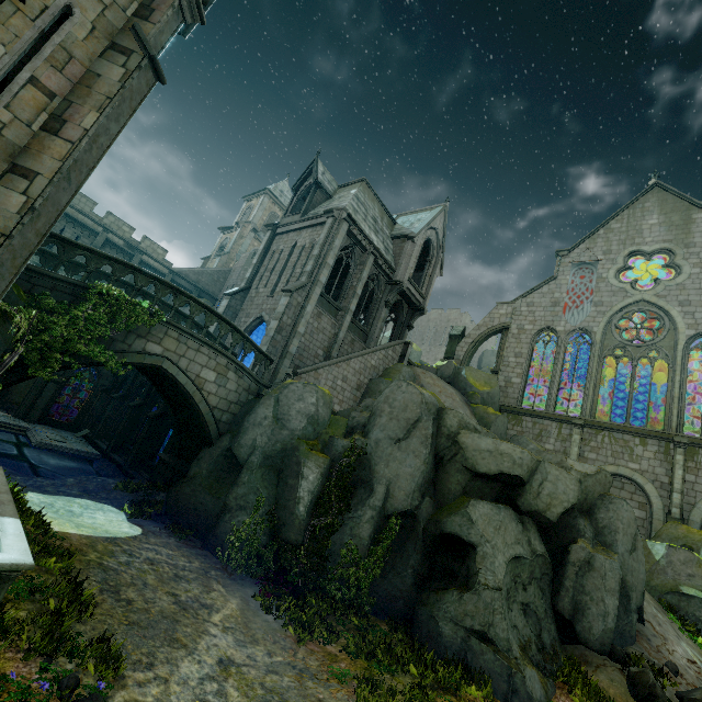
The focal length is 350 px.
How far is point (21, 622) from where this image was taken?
217 inches

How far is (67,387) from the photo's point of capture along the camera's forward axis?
29844mm

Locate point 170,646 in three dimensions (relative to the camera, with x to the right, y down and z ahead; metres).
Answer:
(-3.48, 5.71, 6.78)

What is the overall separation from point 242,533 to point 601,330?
2646cm

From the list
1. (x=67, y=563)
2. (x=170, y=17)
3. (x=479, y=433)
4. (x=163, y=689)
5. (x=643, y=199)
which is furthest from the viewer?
(x=643, y=199)

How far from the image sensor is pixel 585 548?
38.1 feet

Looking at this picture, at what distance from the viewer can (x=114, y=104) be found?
7469mm

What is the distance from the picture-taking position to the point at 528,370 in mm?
27031

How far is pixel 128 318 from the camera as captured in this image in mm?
11242

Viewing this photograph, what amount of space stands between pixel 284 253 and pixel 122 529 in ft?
61.2

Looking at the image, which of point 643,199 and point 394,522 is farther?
point 643,199

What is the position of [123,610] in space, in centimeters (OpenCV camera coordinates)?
(-460, 524, 709)

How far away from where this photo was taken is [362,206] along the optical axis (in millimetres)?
25625

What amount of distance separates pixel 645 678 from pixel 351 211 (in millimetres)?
24193

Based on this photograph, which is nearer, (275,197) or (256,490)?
(256,490)

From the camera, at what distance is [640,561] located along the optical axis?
12.1 metres

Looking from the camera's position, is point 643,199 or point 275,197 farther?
point 275,197

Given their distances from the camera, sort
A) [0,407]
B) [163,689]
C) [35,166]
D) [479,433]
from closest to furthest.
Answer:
[163,689] → [35,166] → [479,433] → [0,407]

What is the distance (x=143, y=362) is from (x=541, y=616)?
14976 mm

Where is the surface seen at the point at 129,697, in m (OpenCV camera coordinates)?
(-3.34, 5.22, 5.30)

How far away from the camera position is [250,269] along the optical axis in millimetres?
25734

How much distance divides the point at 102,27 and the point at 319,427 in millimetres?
12753

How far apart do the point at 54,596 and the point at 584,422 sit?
85.7ft
